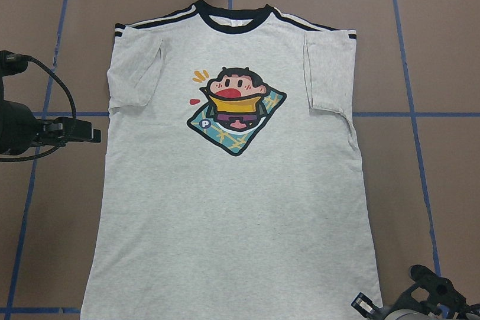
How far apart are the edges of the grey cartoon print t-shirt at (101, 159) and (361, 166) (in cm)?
53.7
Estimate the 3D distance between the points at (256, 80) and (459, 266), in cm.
56.1
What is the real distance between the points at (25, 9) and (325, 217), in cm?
84.6
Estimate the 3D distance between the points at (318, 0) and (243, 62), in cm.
26.5
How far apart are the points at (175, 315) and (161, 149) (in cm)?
32.9
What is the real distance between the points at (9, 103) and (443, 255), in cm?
78.2
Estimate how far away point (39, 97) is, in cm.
90.4
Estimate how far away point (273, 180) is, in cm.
84.7
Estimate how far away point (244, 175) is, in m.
0.850
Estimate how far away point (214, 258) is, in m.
0.789
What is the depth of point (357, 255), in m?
0.793
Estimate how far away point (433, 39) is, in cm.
97.5
